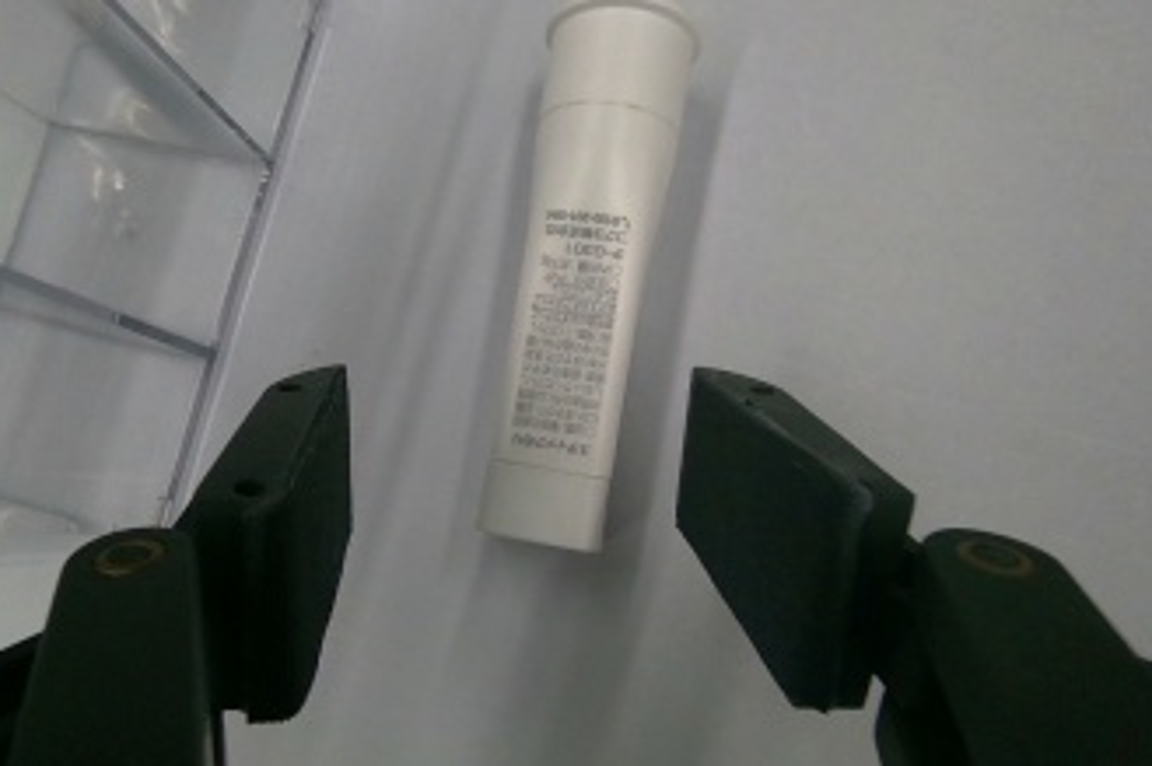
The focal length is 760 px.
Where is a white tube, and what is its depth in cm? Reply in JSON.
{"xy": [625, 43], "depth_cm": 12.1}
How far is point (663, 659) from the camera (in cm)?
13.3
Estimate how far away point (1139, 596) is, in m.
0.120
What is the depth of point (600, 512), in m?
0.119
